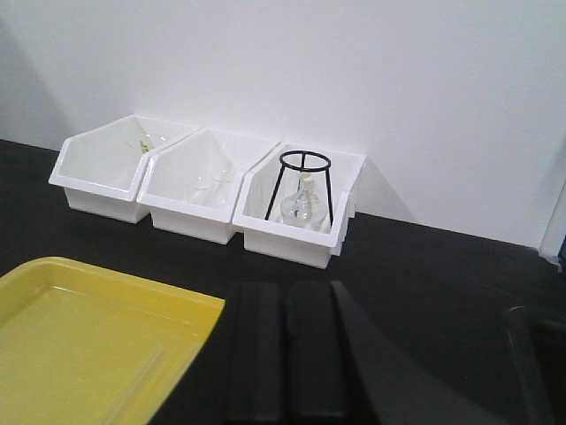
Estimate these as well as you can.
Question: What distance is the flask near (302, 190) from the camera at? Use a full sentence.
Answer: In this image, the depth of the flask near (302, 190) is roughly 69.0 cm.

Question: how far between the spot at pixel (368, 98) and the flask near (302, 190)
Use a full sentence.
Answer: The distance from the spot at pixel (368, 98) to the flask near (302, 190) is 19.4 cm.

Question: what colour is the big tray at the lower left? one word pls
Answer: Yellow

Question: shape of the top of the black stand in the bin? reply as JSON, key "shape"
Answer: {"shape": "ring"}

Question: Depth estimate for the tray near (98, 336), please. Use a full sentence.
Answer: Judging by eye, the tray near (98, 336) is 48.6 cm from the camera.

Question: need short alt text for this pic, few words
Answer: Lab bins and tray on a black surface

